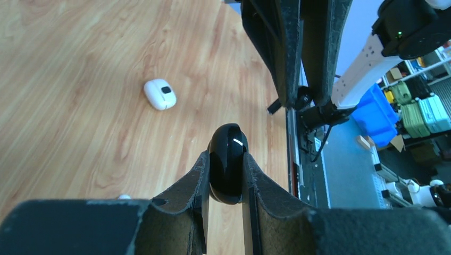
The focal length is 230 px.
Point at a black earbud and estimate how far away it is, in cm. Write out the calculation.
Location: (227, 146)
Edges: (228, 124), (228, 203)
Size in the image = 203 - 124 = 79 px
Real size ≈ 5.0 cm
Distance = focal length * real size / size in the image = 230 * 5.0 / 79 = 14.6 cm
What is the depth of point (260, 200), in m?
0.081
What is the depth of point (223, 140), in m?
0.145
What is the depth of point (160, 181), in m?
0.341
